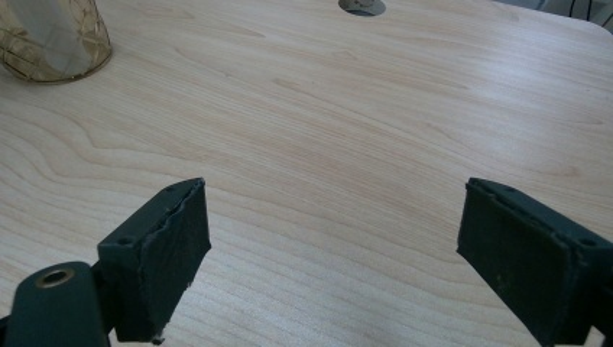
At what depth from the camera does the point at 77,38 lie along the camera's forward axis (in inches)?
8.34

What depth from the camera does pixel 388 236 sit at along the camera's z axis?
6.52 inches

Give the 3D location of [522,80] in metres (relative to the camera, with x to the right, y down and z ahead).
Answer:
(0.181, -0.078, 0.261)

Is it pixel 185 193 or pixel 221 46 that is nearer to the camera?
pixel 185 193

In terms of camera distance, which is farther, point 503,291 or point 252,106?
point 252,106

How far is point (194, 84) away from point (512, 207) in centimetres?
21.7

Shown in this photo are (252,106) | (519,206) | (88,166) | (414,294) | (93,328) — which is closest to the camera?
(93,328)

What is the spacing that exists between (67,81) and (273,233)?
0.634 feet

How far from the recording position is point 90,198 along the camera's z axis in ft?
0.55

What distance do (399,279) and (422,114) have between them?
0.413ft

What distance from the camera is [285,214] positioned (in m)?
0.17

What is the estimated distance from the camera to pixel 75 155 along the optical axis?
0.18 meters

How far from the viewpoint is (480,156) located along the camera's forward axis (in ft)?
0.67

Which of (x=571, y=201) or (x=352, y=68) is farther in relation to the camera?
(x=352, y=68)

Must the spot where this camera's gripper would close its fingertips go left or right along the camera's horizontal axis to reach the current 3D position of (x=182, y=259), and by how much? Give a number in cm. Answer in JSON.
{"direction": "left", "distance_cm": 4.0}

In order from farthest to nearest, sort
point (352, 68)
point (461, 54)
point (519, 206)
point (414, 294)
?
1. point (461, 54)
2. point (352, 68)
3. point (414, 294)
4. point (519, 206)

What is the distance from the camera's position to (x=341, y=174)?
0.19 metres

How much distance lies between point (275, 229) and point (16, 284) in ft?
0.38

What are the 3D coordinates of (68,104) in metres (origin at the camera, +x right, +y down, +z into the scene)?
(-0.160, -0.046, 0.211)

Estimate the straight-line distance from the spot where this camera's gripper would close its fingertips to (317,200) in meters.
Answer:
0.07

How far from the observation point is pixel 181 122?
0.680 ft

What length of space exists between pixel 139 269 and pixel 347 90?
0.671ft

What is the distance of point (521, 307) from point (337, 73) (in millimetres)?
210

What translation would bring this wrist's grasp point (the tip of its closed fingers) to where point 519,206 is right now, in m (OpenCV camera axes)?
(0.043, 0.001, -0.037)

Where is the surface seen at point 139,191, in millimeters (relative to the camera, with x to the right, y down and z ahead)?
(-92, 10, 173)

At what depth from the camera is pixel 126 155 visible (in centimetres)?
18.8

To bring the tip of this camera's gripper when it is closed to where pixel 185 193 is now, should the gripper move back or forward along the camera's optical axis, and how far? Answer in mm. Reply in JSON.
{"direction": "back", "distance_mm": 28}
